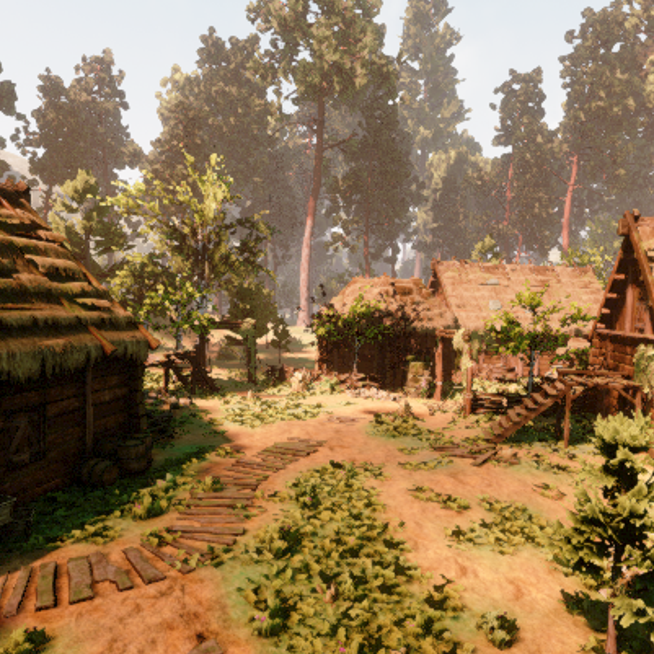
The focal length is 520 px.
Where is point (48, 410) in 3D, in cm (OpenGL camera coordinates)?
(-635, -194, -1236)

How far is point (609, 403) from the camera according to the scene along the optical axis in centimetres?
2015

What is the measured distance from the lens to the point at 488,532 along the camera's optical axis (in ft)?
36.4

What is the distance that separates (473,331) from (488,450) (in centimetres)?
1877

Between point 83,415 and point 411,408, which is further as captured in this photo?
point 411,408

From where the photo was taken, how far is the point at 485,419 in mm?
20587

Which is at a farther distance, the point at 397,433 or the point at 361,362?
the point at 361,362

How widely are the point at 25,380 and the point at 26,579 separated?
4.59 m

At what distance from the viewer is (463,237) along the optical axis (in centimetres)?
7517

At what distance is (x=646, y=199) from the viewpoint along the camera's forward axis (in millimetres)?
75471

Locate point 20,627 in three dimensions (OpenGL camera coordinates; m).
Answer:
(-4.23, -4.19, -7.40)

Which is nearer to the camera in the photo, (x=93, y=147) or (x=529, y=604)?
(x=529, y=604)

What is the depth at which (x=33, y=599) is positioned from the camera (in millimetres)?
8100

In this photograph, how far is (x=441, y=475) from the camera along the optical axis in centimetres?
1411

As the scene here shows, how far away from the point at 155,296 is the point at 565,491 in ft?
63.9

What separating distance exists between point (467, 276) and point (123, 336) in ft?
88.9

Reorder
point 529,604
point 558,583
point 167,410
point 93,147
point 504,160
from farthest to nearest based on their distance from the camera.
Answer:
1. point 504,160
2. point 93,147
3. point 167,410
4. point 558,583
5. point 529,604

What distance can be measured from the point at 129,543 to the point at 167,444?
7239 mm

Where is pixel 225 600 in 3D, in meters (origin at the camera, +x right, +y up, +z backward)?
(-1.59, -4.39, -8.30)

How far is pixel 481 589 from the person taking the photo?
29.8 feet

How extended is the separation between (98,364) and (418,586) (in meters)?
9.77

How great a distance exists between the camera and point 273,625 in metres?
7.74

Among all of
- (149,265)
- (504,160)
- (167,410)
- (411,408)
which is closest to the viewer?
(167,410)
